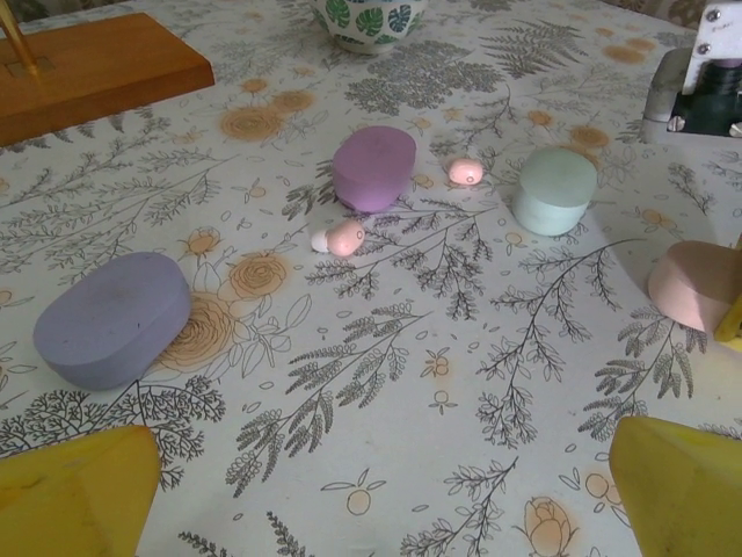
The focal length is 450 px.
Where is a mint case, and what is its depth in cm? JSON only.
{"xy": [555, 190], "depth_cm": 24.0}
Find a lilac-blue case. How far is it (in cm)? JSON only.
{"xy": [114, 320], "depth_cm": 16.9}
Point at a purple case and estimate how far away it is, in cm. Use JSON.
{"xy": [376, 168], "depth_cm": 24.4}
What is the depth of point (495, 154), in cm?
30.5
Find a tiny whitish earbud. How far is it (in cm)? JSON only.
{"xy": [320, 240], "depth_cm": 22.9}
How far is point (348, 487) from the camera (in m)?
0.159
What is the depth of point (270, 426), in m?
0.172
